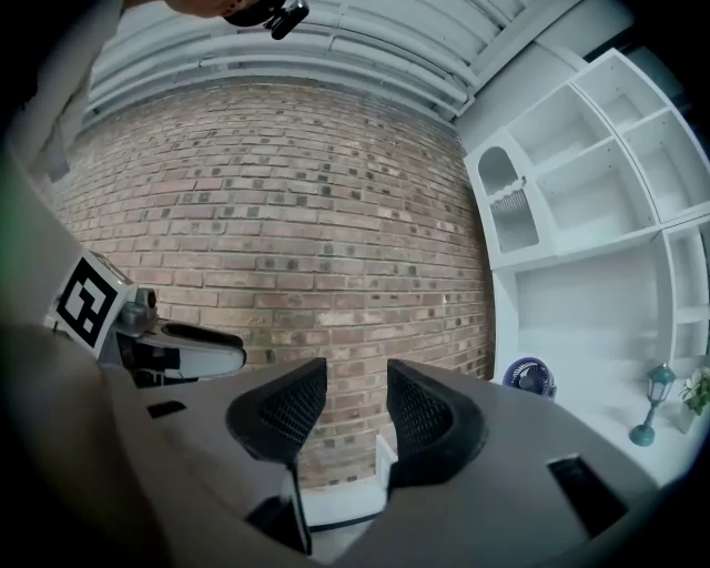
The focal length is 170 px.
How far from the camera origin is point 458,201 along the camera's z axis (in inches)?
33.17

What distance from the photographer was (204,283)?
0.42 m

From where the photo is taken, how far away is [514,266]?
56.5 cm

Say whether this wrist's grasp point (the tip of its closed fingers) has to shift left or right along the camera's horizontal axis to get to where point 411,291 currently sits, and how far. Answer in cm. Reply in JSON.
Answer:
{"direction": "right", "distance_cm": 21.8}

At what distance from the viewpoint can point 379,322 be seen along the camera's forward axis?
585mm

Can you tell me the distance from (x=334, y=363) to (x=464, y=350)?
2.046 ft

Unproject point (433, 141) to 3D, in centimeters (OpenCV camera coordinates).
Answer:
(50.9, -92.4, 88.8)

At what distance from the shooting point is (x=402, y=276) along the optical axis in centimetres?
63.9

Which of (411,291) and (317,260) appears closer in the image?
(317,260)

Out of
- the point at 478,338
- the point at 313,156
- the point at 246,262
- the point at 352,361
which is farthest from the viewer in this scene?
the point at 478,338

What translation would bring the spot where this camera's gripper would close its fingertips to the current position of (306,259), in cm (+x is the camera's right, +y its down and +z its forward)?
(-15.8, -11.9, 42.9)

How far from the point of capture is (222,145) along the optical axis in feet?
1.57

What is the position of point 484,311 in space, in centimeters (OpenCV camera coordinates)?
(69.1, 17.5, 78.2)

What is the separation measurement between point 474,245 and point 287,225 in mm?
936

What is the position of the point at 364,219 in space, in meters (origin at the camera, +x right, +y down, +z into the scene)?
(0.027, -0.230, 0.625)

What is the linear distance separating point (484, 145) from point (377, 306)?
0.96 meters

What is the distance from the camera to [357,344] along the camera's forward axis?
0.55 metres

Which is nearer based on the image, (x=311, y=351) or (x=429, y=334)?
(x=311, y=351)

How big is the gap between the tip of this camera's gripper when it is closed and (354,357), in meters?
0.48

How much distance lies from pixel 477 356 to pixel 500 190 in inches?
32.66

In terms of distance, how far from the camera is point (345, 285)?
0.56m

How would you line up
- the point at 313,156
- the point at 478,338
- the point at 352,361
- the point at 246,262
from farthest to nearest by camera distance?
the point at 478,338 > the point at 313,156 > the point at 352,361 > the point at 246,262

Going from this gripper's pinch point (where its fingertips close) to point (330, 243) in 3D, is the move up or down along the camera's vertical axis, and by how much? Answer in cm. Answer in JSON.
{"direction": "up", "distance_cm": 17.6}

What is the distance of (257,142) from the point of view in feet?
1.74

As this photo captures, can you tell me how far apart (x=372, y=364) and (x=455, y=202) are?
36.73 inches

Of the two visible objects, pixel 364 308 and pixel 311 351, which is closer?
pixel 311 351

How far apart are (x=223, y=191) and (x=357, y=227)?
1.699 ft
